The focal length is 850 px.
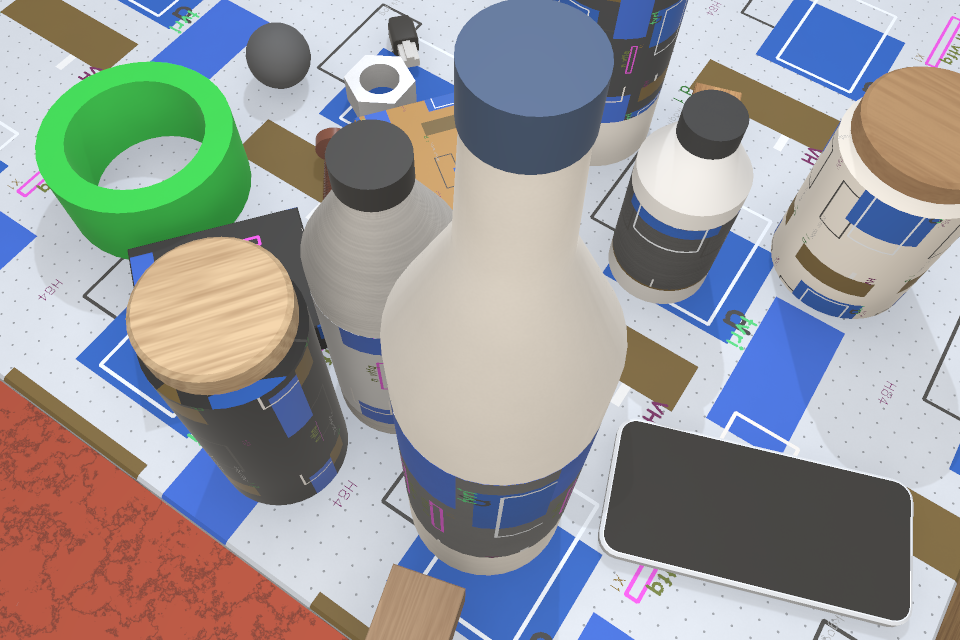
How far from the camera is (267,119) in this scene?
1.753ft

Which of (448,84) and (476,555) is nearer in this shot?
(476,555)

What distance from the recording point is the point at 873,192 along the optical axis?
38.9cm

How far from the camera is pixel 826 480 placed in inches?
16.76

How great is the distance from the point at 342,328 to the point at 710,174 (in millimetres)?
183

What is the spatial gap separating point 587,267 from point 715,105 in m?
0.197

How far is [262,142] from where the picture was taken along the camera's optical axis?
52.6 cm

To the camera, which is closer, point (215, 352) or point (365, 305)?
point (215, 352)

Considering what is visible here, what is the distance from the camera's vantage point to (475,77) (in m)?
0.156

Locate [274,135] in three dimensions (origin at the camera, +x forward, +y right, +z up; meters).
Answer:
(0.529, -0.128, 0.115)

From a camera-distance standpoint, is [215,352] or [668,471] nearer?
[215,352]

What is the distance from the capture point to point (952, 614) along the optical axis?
99.4 centimetres

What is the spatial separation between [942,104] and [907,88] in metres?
0.017

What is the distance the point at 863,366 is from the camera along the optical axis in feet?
1.524

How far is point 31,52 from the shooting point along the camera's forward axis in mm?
555

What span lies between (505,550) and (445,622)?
0.041 meters

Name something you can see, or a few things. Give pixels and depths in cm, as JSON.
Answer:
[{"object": "ball", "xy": [278, 55], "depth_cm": 51.4}]

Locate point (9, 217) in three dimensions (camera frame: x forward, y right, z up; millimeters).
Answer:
(496, -275, 60)
